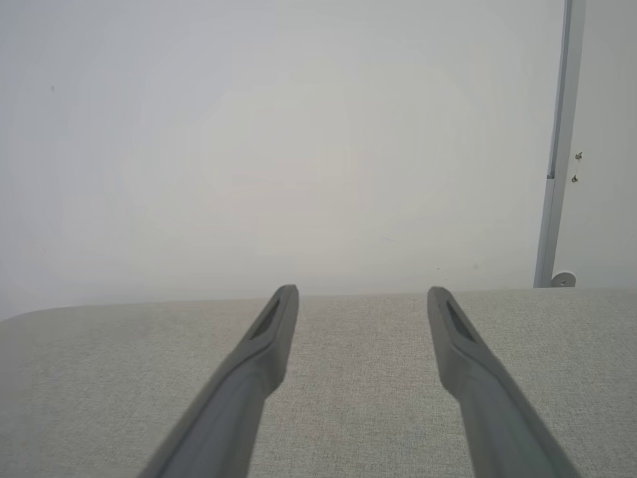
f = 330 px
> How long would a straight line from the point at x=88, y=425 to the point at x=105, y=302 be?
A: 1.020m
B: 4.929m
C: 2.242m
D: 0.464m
D
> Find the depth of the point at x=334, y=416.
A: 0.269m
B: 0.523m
A
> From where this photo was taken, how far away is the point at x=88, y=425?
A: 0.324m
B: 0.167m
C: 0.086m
A
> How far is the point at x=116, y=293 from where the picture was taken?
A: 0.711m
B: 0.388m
A
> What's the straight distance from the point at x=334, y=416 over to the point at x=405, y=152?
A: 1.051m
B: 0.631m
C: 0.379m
C
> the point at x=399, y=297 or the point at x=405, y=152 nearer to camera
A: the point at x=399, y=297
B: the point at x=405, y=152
A
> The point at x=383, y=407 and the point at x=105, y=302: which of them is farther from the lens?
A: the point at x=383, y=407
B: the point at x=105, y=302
B
